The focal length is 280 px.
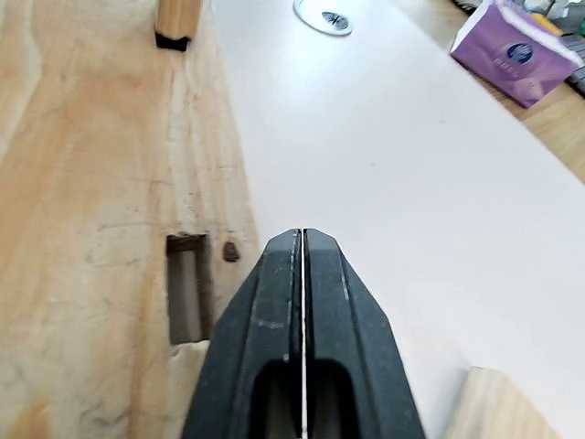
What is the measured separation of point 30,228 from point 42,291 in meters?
0.025

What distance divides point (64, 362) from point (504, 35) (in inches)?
17.86

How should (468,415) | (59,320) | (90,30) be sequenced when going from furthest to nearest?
(90,30)
(468,415)
(59,320)

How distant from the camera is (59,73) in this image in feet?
0.440

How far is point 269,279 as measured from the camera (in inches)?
2.75

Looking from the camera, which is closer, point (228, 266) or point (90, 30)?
point (228, 266)

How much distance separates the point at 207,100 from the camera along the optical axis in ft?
0.507

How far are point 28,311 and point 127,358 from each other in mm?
34

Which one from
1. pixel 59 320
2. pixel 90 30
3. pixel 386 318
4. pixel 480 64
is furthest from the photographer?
pixel 480 64

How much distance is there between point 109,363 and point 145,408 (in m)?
0.018

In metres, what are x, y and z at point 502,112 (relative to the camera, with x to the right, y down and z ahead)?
(0.212, -0.119, 0.290)

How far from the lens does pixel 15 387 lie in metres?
0.078

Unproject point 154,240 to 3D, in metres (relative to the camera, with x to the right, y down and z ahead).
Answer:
(-0.056, 0.006, 0.107)

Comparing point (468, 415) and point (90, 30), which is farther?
point (90, 30)

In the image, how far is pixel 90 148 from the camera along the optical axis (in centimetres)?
11.9

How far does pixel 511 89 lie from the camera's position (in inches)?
13.19

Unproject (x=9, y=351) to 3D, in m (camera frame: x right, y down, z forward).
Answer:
(-0.086, 0.037, 0.081)

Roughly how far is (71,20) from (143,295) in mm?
171

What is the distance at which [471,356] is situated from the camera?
13.8cm

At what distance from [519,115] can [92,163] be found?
1.448 ft

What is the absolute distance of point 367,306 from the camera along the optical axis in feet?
0.211

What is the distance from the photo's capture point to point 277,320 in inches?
2.40
